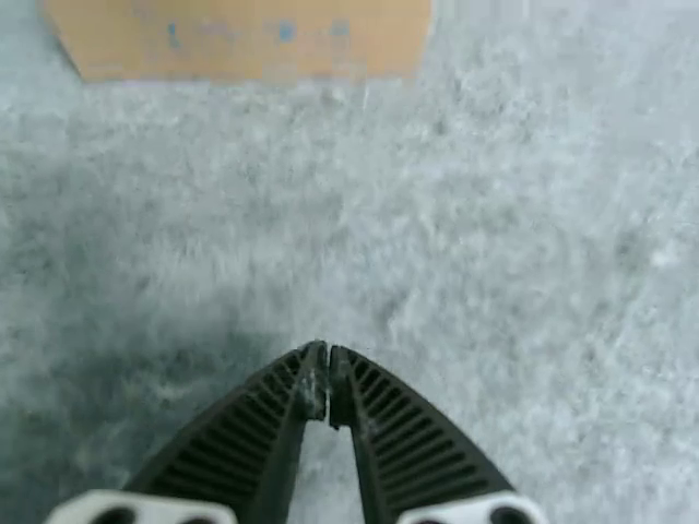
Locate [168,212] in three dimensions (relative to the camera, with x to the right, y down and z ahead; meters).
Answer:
(-0.074, -0.019, 0.189)

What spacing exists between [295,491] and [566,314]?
11.0cm

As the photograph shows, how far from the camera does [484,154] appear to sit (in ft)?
0.695

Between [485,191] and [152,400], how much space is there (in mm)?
146

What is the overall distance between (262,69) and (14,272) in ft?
0.420

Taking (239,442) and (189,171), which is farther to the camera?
(189,171)

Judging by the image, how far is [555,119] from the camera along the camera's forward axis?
22.4 centimetres

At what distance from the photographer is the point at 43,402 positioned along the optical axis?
15.5 cm

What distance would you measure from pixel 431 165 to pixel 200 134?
98 millimetres

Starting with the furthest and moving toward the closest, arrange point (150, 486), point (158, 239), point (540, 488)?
point (158, 239) > point (540, 488) > point (150, 486)

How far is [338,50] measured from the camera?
0.708 ft

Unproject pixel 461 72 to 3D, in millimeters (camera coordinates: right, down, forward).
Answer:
(47, -90, 233)

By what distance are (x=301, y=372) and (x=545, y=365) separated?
98 mm

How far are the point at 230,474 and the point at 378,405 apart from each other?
0.034 m

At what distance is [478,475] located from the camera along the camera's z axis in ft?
0.266

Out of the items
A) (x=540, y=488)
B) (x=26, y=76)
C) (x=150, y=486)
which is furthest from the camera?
(x=26, y=76)

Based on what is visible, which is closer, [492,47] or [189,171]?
[189,171]

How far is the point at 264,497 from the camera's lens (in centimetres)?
8.0

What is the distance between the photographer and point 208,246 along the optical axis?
0.603 feet

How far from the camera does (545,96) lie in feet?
0.754

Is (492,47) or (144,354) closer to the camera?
(144,354)

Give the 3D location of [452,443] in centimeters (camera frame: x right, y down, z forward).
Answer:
(1.6, 3.3, 9.0)

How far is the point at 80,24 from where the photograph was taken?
192 mm
